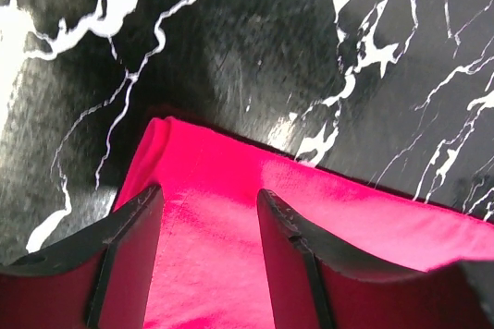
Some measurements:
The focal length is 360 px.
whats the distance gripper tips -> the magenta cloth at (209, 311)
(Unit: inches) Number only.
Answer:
3.0
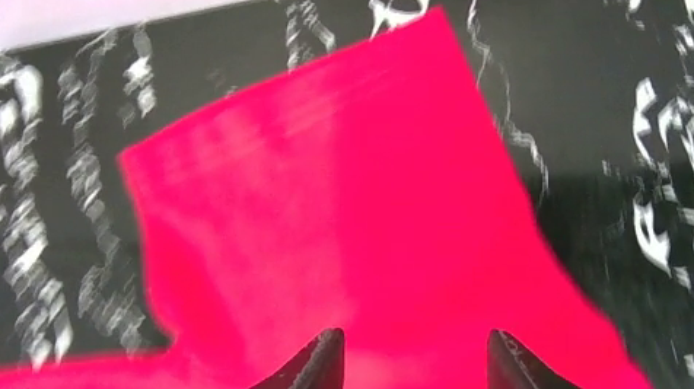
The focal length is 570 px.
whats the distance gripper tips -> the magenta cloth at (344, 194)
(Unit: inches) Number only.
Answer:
5.2
